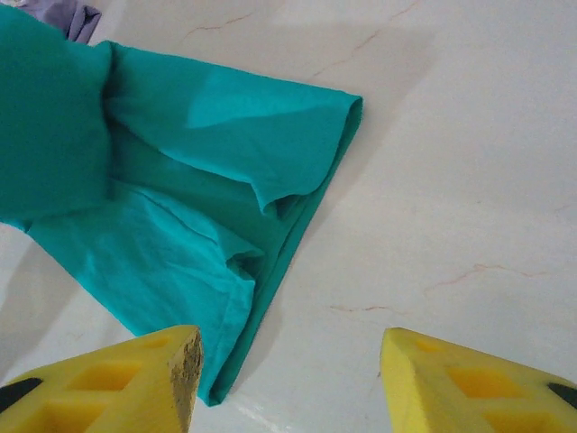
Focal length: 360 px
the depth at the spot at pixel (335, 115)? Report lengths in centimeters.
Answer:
22.9 centimeters
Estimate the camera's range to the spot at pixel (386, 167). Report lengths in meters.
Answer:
0.213 meters
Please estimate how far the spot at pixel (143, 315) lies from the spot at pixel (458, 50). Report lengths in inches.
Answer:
11.1 inches
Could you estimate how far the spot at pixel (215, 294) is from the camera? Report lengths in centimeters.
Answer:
24.3 centimeters
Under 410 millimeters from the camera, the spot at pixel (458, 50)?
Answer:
Yes
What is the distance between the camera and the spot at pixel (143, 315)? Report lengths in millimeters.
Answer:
271 millimeters
